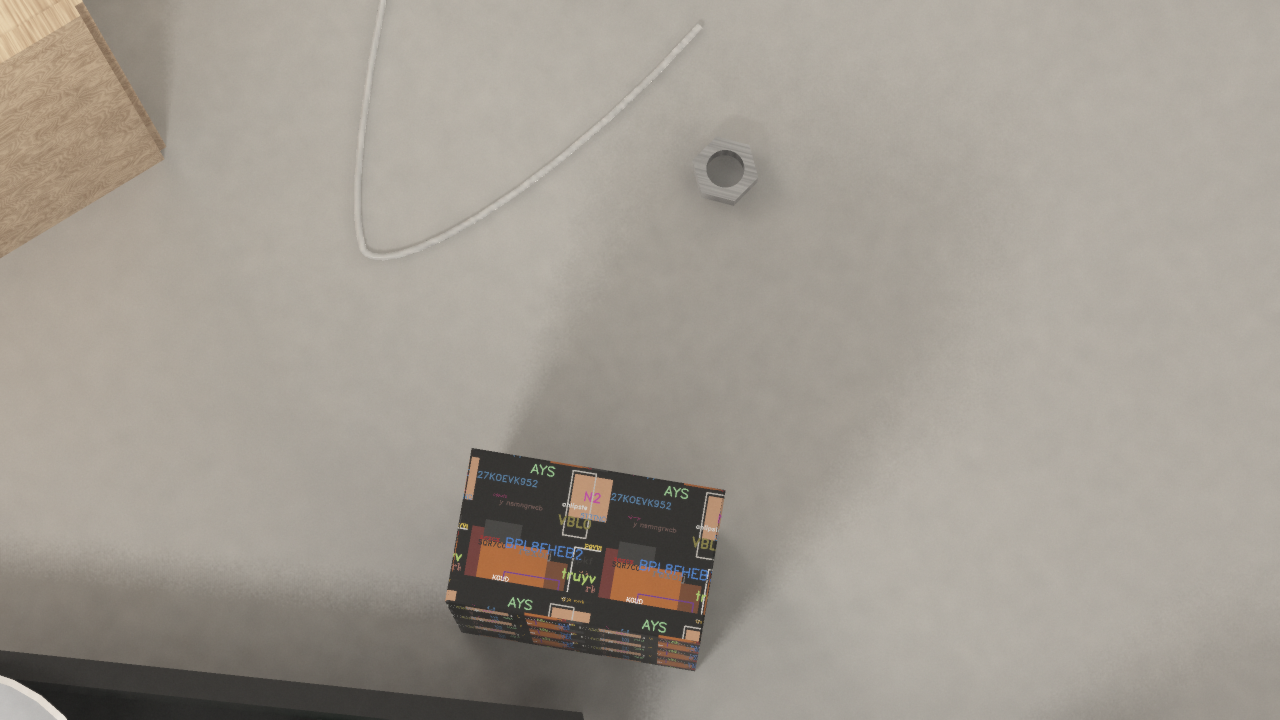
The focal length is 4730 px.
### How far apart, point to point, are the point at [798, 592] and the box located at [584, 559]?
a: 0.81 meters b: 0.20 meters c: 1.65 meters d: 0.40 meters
b

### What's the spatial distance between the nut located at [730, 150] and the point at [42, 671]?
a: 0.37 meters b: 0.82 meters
a

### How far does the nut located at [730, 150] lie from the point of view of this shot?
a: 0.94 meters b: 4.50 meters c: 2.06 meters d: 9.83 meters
c

